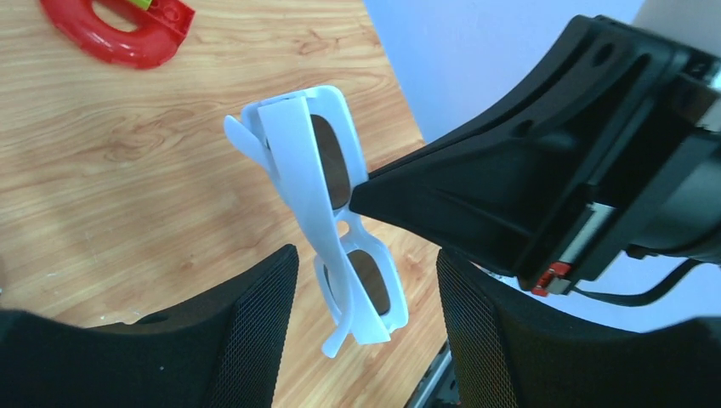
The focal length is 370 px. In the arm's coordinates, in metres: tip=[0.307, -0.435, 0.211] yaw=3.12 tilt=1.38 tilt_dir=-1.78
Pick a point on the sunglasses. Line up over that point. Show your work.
Sunglasses: at (327, 205)
Going straight down, the gripper lands at: (338, 260)
Gap right in the picture ≈ -0.017 m
Gap up in the picture ≈ 0.017 m
Picture right, in the arm's axes = (cos(yaw), sin(yaw)) = (cos(3.12), sin(3.12)) = (-1.000, 0.022)
Picture up, in the arm's axes = (-sin(yaw), cos(yaw)) = (-0.022, -1.000)
Move = gap right * picture right + gap up * picture up = -0.017 * (-1.000, 0.022) + 0.017 * (-0.022, -1.000) = (0.017, -0.017) m
Goal = tip + move = (0.307, -0.435) + (0.017, -0.017) = (0.324, -0.452) m
Distance to move = sqrt(0.017^2 + (-0.017)^2) = 0.024 m
Lined up before the move (within 0.02 m)? 0.024 >= 0.02, so no
